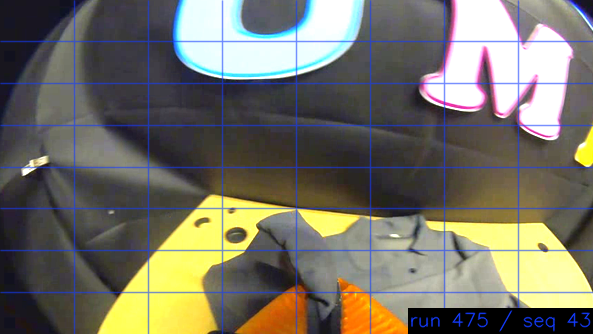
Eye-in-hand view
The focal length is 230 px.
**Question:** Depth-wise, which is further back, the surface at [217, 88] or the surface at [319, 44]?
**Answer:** the surface at [217, 88]

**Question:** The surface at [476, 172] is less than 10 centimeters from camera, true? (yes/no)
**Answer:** no

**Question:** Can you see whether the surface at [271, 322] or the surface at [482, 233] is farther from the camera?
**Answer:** the surface at [482, 233]

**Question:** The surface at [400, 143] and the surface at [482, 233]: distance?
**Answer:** 38.4 centimeters

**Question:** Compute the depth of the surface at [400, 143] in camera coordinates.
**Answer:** 33.7 centimeters

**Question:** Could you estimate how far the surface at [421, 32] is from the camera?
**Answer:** 22.6 centimeters

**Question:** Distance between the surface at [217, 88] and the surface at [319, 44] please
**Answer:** 17.4 centimeters

